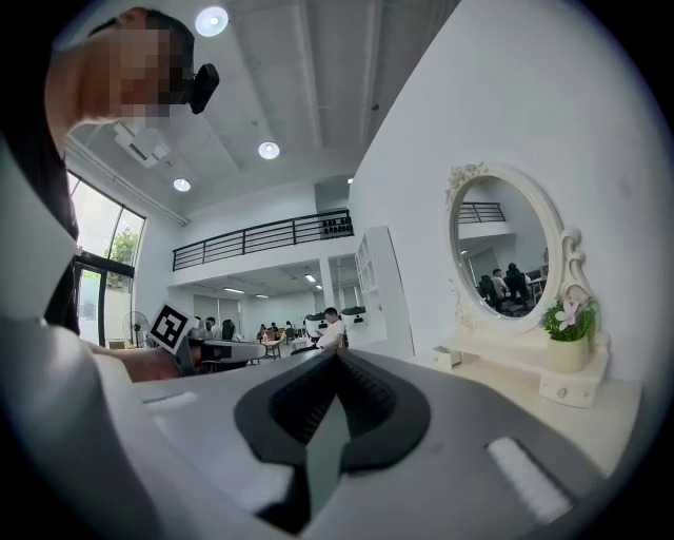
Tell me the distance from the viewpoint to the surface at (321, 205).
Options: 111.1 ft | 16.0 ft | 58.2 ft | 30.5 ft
16.0 ft
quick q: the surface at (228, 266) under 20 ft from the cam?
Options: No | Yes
Yes
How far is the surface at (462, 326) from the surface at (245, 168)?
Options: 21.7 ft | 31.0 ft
21.7 ft
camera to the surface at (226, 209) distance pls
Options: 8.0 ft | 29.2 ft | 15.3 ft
15.3 ft
